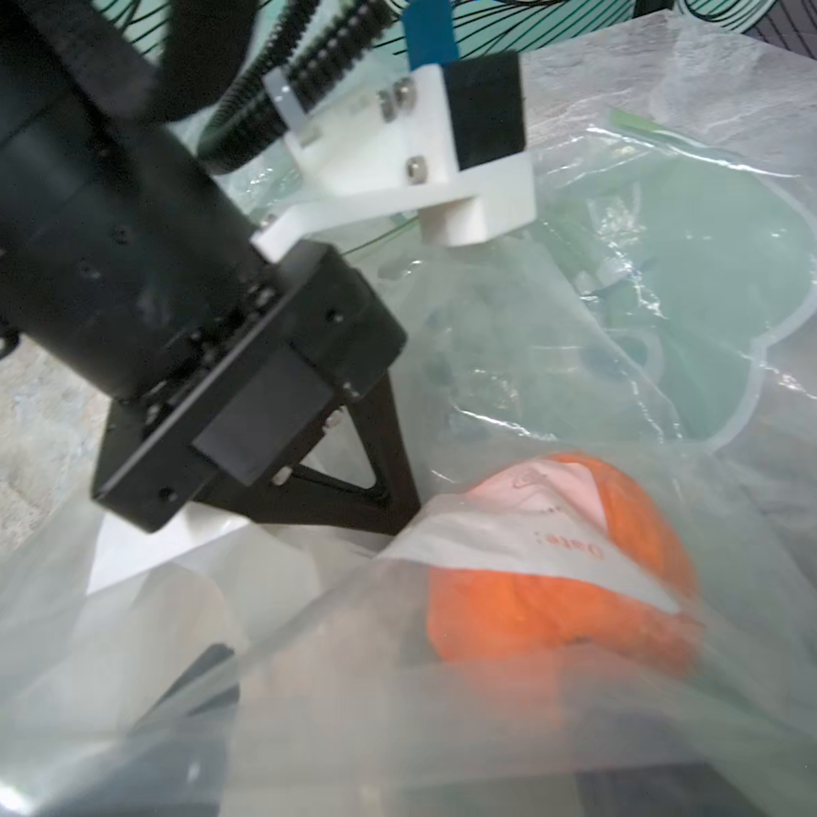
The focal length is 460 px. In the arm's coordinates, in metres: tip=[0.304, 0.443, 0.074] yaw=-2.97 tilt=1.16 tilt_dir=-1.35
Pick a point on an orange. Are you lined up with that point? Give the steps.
Orange: pixel (551, 610)
Spot straight below the gripper: (410, 714)
Error right in the image ≈ 0.039 m
Error up in the image ≈ 0.016 m
Image right, in the arm's axes = (cos(yaw), sin(yaw)) = (cos(-2.97), sin(-2.97)) = (-0.985, -0.171)
Image up, in the arm's axes = (-sin(yaw), cos(yaw)) = (0.171, -0.985)
Move = error right × image right + error up × image up = 0.039 × (-0.985, -0.171) + 0.016 × (0.171, -0.985) = (-0.036, -0.022) m
New position = tip + move = (0.304, 0.443) + (-0.036, -0.022) = (0.268, 0.421) m
Length of the move = √((-0.036)² + (-0.022)²) = 0.042 m
Lined up (within 0.02 m)? 0.042 ≥ 0.02, so no
